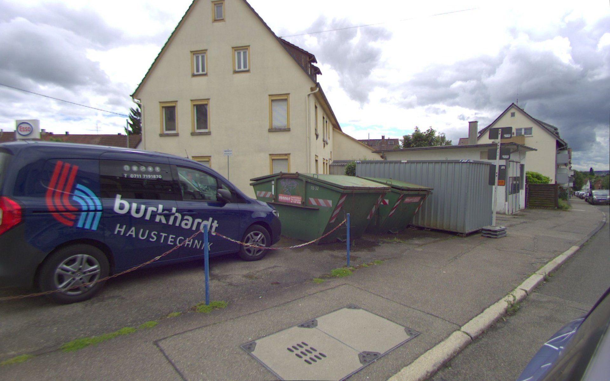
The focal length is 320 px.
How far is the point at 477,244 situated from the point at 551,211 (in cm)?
1759

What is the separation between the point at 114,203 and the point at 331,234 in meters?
4.54

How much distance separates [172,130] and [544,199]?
90.1 feet

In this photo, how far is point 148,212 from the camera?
13.5ft

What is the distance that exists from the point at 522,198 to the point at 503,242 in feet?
55.0

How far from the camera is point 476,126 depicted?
23.7m

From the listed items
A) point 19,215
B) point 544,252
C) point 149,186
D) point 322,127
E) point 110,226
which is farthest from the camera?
point 322,127

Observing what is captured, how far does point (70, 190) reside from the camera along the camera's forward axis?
3546mm

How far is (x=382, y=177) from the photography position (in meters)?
8.96

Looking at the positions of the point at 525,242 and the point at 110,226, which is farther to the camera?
the point at 525,242

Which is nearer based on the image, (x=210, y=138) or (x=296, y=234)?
(x=296, y=234)

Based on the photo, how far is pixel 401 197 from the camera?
8.34 m

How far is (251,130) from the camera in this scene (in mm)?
17206

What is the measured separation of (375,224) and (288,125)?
9576 mm

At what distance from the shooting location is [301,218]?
7483mm

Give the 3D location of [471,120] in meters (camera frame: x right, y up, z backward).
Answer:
(12.93, 4.86, -23.89)

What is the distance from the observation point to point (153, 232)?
4.19m

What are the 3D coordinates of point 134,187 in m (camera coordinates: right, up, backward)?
(-2.50, -0.01, -4.74)

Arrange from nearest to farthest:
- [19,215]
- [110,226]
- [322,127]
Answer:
[19,215], [110,226], [322,127]

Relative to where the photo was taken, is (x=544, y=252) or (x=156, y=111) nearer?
(x=544, y=252)

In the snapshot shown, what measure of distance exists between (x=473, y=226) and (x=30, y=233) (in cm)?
988

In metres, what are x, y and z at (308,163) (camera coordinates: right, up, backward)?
(0.41, 1.22, -16.62)

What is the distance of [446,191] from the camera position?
30.9 ft
